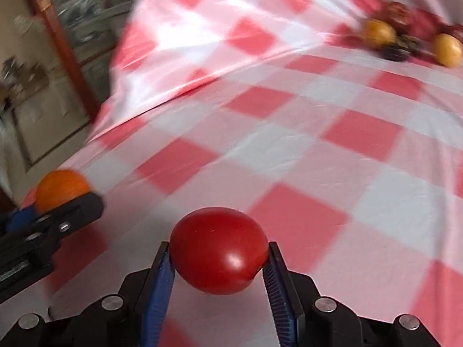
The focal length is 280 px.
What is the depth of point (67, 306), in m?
0.153
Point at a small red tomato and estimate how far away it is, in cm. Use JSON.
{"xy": [217, 245], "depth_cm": 10.0}
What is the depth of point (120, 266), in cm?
16.9
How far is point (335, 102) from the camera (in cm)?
24.7
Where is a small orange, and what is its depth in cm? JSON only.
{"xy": [61, 185], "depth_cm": 16.8}
